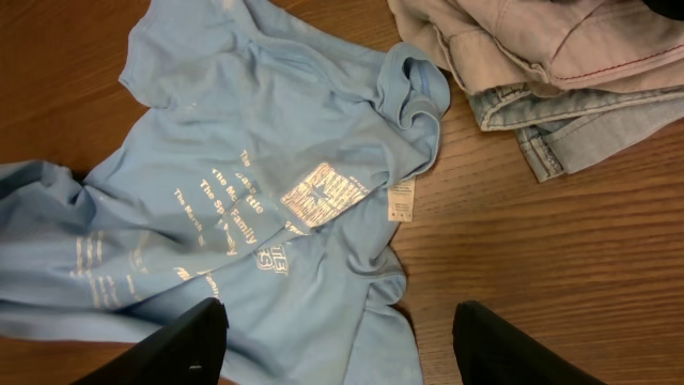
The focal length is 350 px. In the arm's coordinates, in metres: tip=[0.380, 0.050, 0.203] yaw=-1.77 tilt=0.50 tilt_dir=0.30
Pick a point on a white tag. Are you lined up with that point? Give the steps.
White tag: pixel (402, 191)
Spot straight below the gripper: (402, 234)
Error right in the picture ≈ 0.000 m
Error up in the picture ≈ 0.037 m
Picture right, in the arm's axes = (cos(yaw), sin(yaw)) = (cos(-1.77), sin(-1.77)) = (-0.198, -0.980)
Picture up, in the arm's axes = (-sin(yaw), cos(yaw)) = (0.980, -0.198)
Move = error right * picture right + error up * picture up = 0.000 * (-0.198, -0.980) + 0.037 * (0.980, -0.198) = (0.036, -0.007) m
Goal = tip + move = (0.380, 0.050) + (0.036, -0.007) = (0.416, 0.043) m
Distance to move = sqrt(0.036^2 + (-0.007)^2) = 0.037 m
Lined up (within 0.02 m)? 0.037 >= 0.02, so no
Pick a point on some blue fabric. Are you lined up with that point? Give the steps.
Blue fabric: pixel (229, 210)
Spot straight below the gripper: (402, 234)
Error right in the picture ≈ -0.172 m
Error up in the picture ≈ 0.016 m
Picture right, in the arm's axes = (cos(yaw), sin(yaw)) = (cos(-1.77), sin(-1.77)) = (-0.198, -0.980)
Picture up, in the arm's axes = (-sin(yaw), cos(yaw)) = (0.980, -0.198)
Move = error right * picture right + error up * picture up = -0.172 * (-0.198, -0.980) + 0.016 * (0.980, -0.198) = (0.050, 0.165) m
Goal = tip + move = (0.380, 0.050) + (0.050, 0.165) = (0.430, 0.215) m
Distance to move = sqrt(0.050^2 + 0.165^2) = 0.172 m
Lined up (within 0.02 m)? 0.172 >= 0.02, so no
